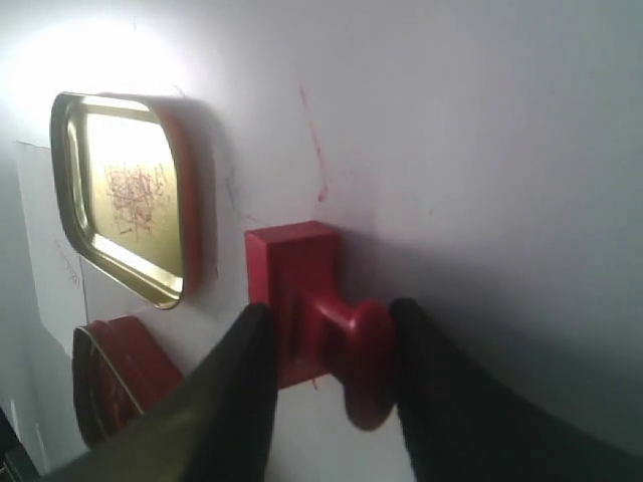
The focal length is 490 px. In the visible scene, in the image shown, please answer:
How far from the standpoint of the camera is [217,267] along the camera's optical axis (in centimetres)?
17.5

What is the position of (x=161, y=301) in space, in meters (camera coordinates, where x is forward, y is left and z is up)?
(0.206, 0.066, -0.034)

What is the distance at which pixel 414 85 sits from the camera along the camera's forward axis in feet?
0.348

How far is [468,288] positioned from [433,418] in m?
0.031

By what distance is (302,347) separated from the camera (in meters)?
0.120

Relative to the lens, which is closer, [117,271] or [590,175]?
[590,175]

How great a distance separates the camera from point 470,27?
0.096 meters

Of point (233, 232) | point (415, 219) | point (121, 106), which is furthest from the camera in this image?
point (121, 106)

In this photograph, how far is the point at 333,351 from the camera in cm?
10.9

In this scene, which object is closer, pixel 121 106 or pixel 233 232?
pixel 233 232

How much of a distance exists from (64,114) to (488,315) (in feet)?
0.782

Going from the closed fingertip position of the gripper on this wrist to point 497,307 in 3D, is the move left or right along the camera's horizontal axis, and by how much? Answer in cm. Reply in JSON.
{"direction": "right", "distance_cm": 3.4}

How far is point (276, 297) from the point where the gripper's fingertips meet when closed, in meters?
0.019

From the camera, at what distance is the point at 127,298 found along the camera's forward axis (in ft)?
0.831

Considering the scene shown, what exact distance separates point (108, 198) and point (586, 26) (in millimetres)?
213

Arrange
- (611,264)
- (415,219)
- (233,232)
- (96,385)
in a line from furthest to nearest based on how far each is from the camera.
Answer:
(96,385) > (233,232) > (415,219) > (611,264)

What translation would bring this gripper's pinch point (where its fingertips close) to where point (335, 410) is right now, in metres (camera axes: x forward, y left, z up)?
(0.018, -0.002, -0.019)

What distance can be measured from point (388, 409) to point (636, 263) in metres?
0.056

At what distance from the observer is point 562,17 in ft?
0.279

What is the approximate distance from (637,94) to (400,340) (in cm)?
6.2

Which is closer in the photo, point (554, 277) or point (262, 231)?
point (554, 277)

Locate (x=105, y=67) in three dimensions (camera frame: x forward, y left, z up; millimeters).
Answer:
(212, 91, 64)

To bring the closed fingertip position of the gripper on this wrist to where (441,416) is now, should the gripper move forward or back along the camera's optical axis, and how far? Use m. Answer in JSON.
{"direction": "back", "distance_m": 0.044}

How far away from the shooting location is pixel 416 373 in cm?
9.4

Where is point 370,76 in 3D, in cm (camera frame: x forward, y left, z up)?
(11.4, -1.1, 3.3)

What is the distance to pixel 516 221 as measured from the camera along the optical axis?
0.310 feet
